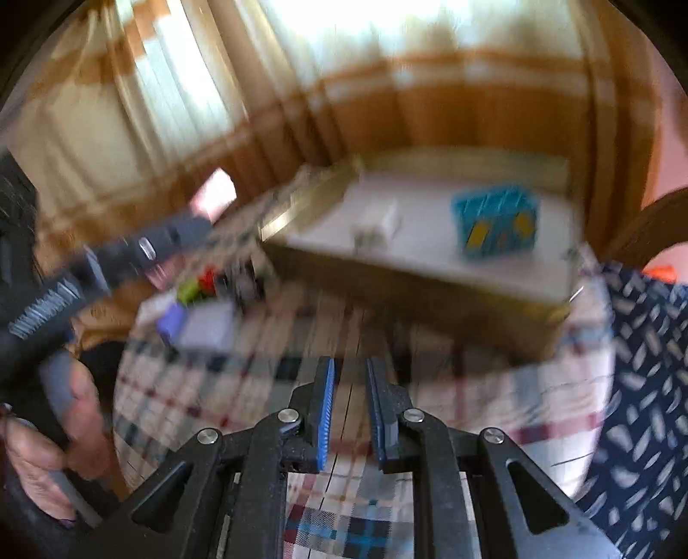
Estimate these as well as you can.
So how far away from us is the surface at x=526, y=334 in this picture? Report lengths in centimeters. 11.3 centimeters
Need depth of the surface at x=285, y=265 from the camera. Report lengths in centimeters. 25.5 centimeters
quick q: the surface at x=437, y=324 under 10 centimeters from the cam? No
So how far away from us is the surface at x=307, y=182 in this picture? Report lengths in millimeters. 447 millimeters
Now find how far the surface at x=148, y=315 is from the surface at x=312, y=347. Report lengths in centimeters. 25.2 centimeters
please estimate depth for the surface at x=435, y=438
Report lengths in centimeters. 6.5 centimeters
